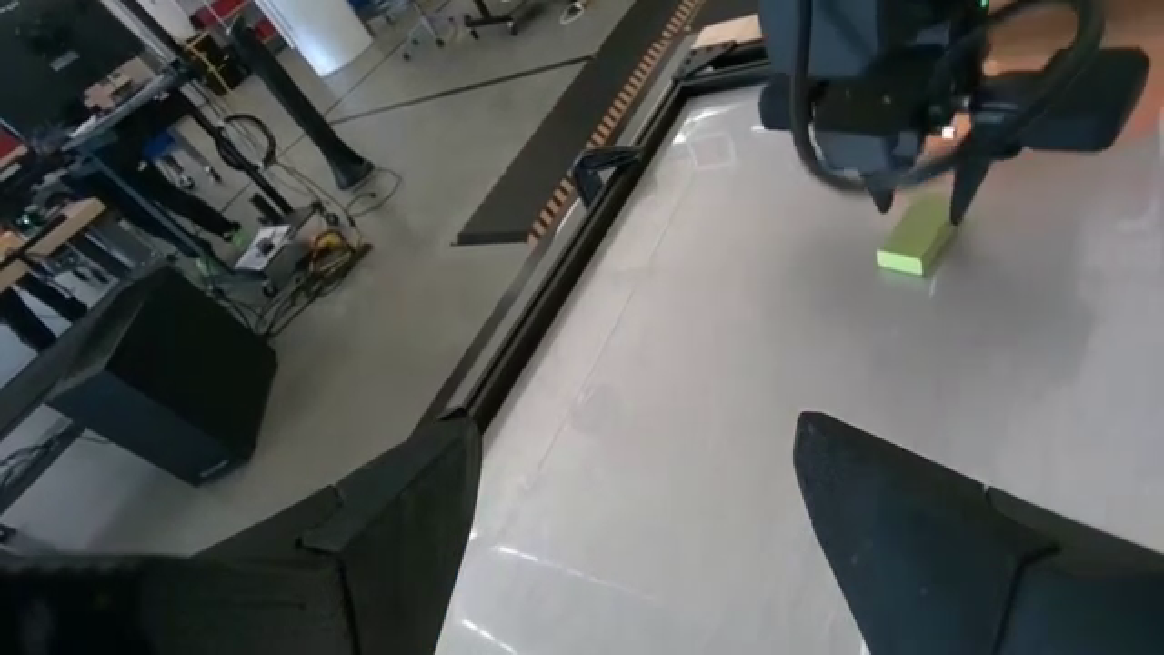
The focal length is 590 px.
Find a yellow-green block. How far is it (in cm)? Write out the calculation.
Pixel: (923, 233)
Edge pixels: (898, 222), (941, 252)
Size in pixels = √((941 - 898)² + (252 - 222)²) = 52 px
True size ≈ 3.3 cm
Depth = focal length · true size / size in pixels = 590 · 3.3 / 52 = 37.4 cm
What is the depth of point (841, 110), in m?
0.281
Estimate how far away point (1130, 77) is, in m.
0.257
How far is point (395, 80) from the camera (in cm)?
441.0
